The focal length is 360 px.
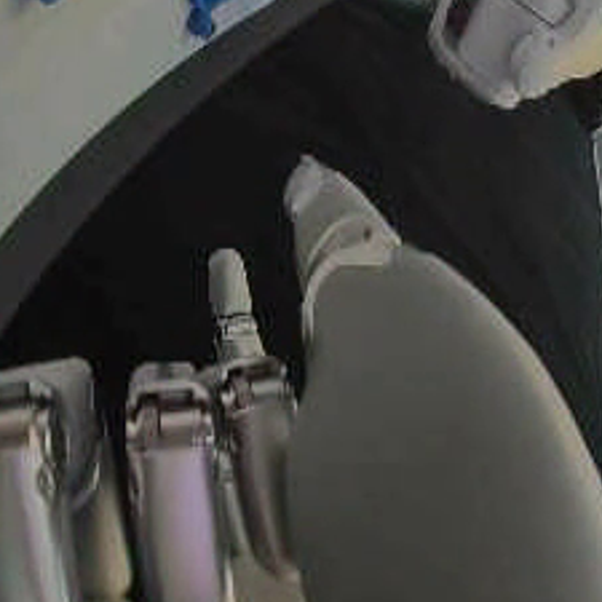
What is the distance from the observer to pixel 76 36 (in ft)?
0.57

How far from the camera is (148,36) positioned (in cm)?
23.8

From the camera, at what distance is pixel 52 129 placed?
20.3 centimetres

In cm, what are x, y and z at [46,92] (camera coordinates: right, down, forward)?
(-15.6, -10.3, 17.8)

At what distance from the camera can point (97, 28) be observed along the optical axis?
18.5cm

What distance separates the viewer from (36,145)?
0.20 metres

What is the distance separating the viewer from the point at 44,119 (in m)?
0.19

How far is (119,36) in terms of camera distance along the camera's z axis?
0.21 m

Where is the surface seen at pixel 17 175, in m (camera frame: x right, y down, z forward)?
(-0.186, -0.067, 0.192)

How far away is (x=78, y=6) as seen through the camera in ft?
0.53

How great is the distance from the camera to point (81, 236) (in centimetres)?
32.4
